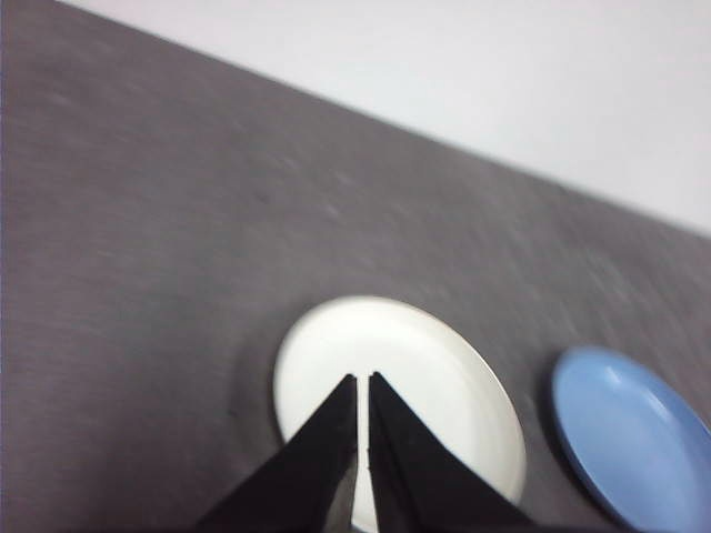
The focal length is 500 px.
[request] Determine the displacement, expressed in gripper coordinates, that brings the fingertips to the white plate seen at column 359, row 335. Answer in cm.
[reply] left 0.5 centimetres, down 13.7 centimetres and forward 28.1 centimetres
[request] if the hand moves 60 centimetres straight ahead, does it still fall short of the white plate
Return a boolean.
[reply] false
